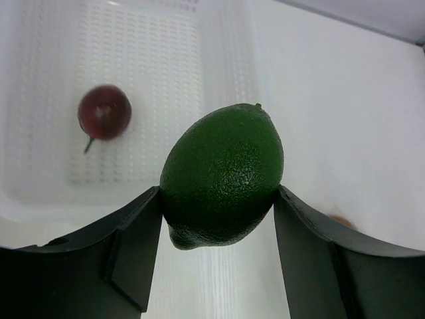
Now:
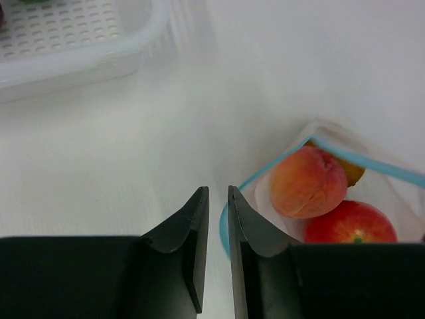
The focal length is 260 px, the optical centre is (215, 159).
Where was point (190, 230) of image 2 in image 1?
on the gripper
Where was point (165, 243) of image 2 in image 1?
on the gripper
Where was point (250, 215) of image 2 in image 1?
on the gripper
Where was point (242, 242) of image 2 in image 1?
on the gripper
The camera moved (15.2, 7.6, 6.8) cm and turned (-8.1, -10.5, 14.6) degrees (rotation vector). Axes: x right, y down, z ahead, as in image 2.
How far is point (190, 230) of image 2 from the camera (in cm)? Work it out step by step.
Match in image 1: it moves with the camera, so can't triangulate
Depth by eye ≈ 8.4 cm
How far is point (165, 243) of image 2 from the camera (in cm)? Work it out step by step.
Match in image 1: it moves with the camera, so can't triangulate
Depth by eye ≈ 7.2 cm
